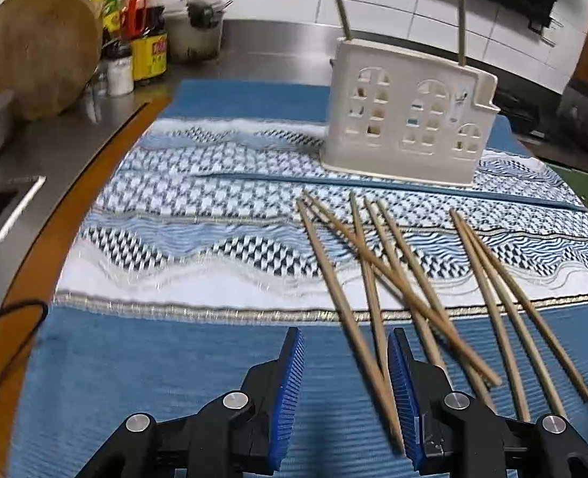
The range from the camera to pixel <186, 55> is 78.9 centimetres.
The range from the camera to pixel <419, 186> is 35.3 centimetres.
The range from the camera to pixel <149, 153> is 36.6 centimetres.
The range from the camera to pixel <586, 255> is 30.0 centimetres.
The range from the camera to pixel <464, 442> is 5.5 centimetres.
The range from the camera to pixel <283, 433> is 7.8 centimetres.
